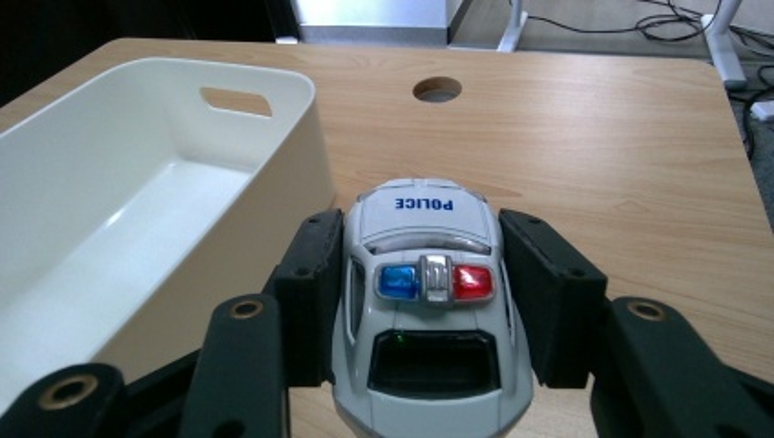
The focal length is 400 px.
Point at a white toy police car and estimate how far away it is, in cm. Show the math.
Position in the image: (431, 364)
Endpoints: (338, 307), (515, 307)
Size in the image = 515 − 338 = 177 px
True size ≈ 3.7 cm
Depth = focal length × true size ÷ size in the image = 400 × 3.7 ÷ 177 = 8.4 cm
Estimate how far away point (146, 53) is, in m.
0.568
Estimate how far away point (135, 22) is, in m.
1.344
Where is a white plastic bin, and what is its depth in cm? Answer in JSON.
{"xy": [163, 187], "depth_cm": 35.2}
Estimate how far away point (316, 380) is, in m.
0.075
